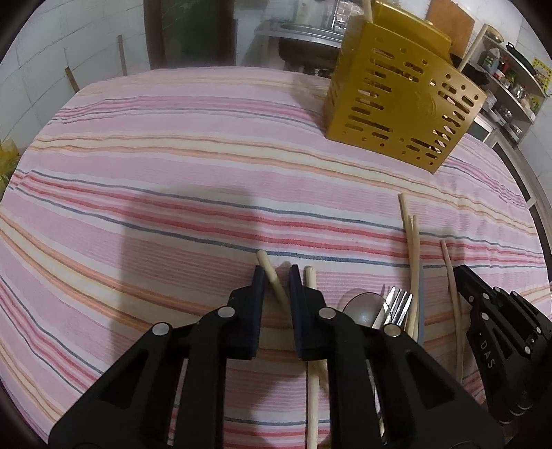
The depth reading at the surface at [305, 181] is 16.6 centimetres.
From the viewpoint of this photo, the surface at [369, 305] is 11.5 centimetres away.
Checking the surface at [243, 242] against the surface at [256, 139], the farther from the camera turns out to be the surface at [256, 139].
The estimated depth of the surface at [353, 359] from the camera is 5.0 centimetres.
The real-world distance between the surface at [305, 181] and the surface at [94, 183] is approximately 19.1 centimetres.
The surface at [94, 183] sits 14.0 centimetres from the camera.
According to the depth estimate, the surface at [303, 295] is 8.9 centimetres from the camera.
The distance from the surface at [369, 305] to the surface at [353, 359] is 7.6 centimetres.
